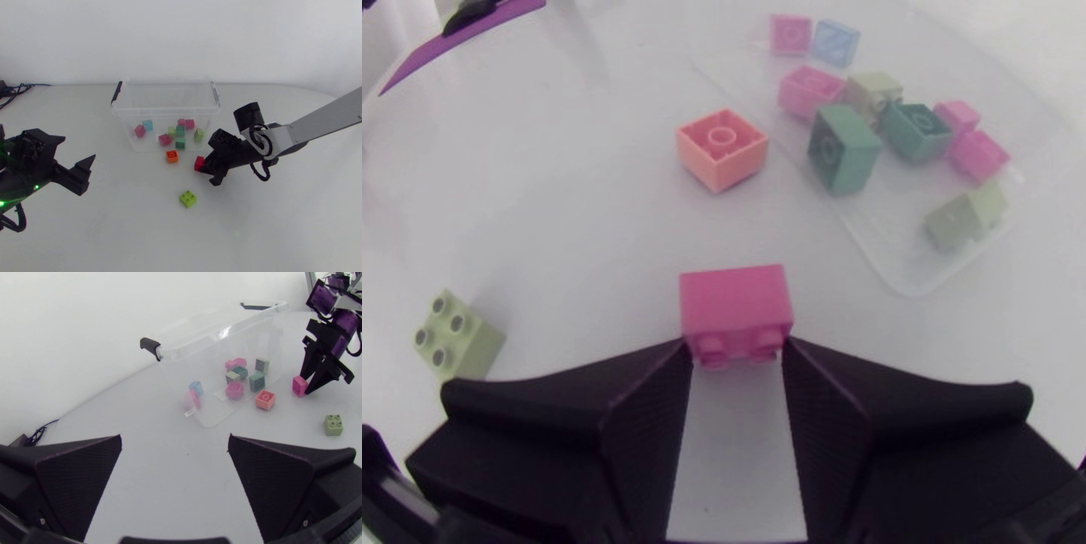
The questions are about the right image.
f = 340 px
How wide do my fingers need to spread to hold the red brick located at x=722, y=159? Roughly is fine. 4 centimeters
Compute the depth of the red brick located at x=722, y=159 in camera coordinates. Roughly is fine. 14 centimeters
